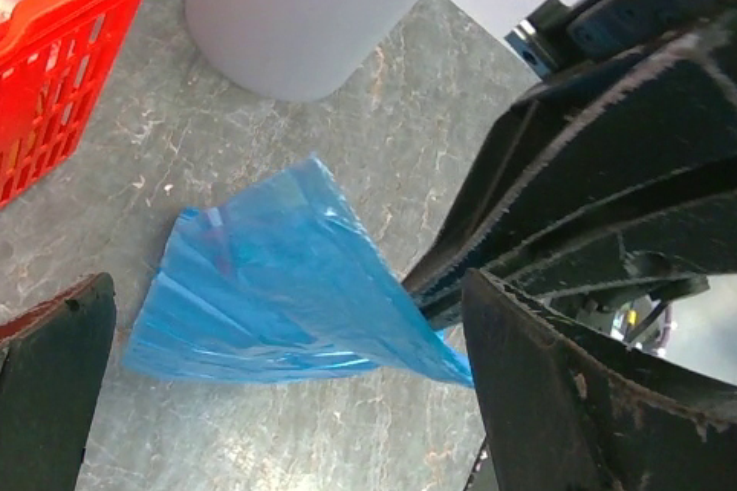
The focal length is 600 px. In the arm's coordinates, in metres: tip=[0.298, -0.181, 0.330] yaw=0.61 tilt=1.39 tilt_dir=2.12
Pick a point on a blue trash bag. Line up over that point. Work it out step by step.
Blue trash bag: pixel (272, 289)
Spot straight below the gripper: (284, 287)
Gap right in the image ≈ 0.000 m
Gap up in the image ≈ 0.003 m
Image right, in the arm's axes = (cos(yaw), sin(yaw)) = (cos(0.61), sin(0.61)) = (0.820, 0.573)
Image up, in the arm's axes = (-sin(yaw), cos(yaw)) = (-0.573, 0.820)
Move = gap right × image right + gap up × image up = 0.000 × (0.820, 0.573) + 0.003 × (-0.573, 0.820) = (-0.002, 0.002) m
Goal = tip + move = (0.298, -0.181) + (-0.002, 0.002) = (0.296, -0.179) m
Distance to move = √((-0.002)² + 0.002²) = 0.003 m
Already lined up (within 0.02 m)? 0.003 < 0.02, so yes
